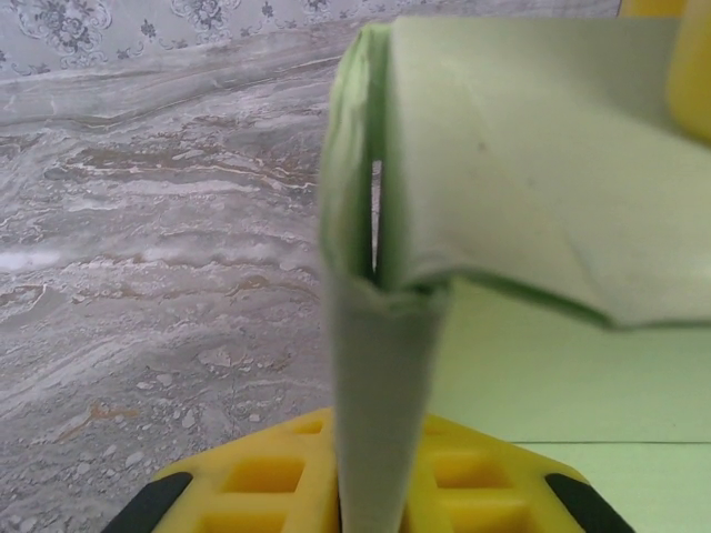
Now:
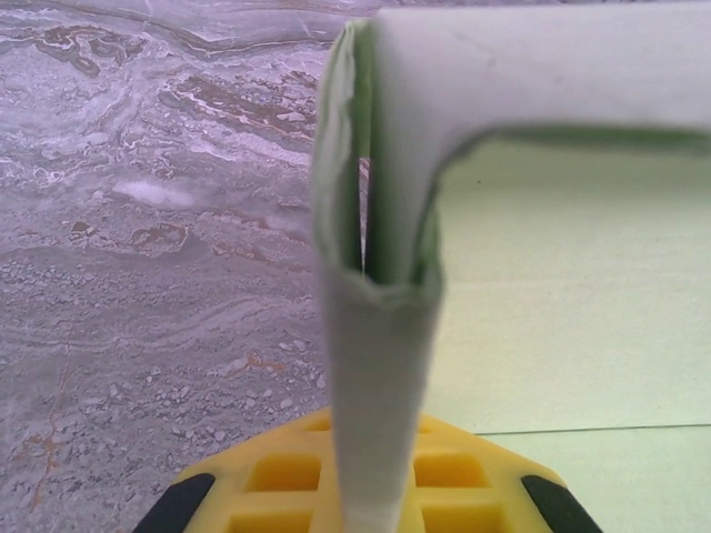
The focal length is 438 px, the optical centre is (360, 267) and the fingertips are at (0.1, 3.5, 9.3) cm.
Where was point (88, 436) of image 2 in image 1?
out of view
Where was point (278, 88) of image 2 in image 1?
[177, 135]
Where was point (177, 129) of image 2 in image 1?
[57, 196]
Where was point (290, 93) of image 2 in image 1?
[190, 136]
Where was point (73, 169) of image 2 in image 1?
out of view
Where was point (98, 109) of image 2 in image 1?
out of view
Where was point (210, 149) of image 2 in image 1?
[91, 204]
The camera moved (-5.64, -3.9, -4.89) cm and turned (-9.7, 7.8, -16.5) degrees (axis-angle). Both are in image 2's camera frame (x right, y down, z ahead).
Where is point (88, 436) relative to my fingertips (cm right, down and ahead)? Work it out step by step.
Match in image 1: out of view, so can't triangulate
Depth by eye ≈ 13.4 cm
Right of the camera ≈ -8.5 cm
Down from the camera ≈ 5.3 cm
From the fingertips = (right, down, depth) - fingertips = (-8.5, 5.3, 13.4) - (0.1, 3.5, 9.3) = (-8.6, 1.8, 4.1) cm
Between the fingers? no
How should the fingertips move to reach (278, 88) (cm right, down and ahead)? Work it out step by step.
Match in image 1: (177, 135)
Lens distortion: small
With the camera's turn undone = (177, 135) rotated by (9.7, -7.8, 16.5) degrees = (149, -27)
Disparity in x = 149 - 278 = -129 px
Pixels from centre = 149 - 360 = -211 px
Depth = (focal length * move right - pixels from centre * move ahead) / disparity = (438 * (-5.64) - (-211) * (-4.89)) / (-129) = (-2470.32 - 1031.79) / (-129) = -3502.11 / (-129) = 27.1 cm
Right of the camera ≈ -5.2 cm
Down from the camera ≈ -11.2 cm
From the fingertips = (right, down, depth) - fingertips = (-5.2, -11.2, 27.1) - (0.1, 3.5, 9.3) = (-5.3, -14.7, 17.8) cm
Between the fingers? no
